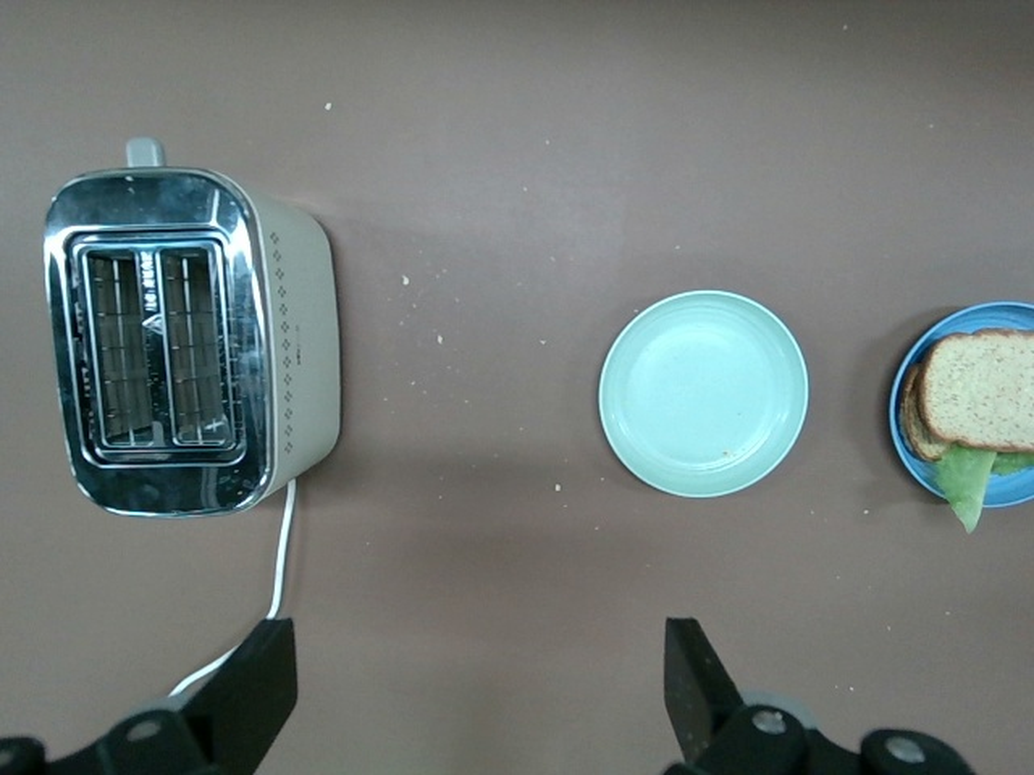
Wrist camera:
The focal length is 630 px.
Input: I'm wondering whether the toaster is less wide than 6 inches.
Options: No | Yes
Output: No
Input: Which is further off, the toaster or the slice seen at 978,375?
Options: the slice | the toaster
Output: the slice
Input: depth of the blue plate seen at 1010,491
Options: 23.9 inches | 14.1 inches
Output: 23.9 inches
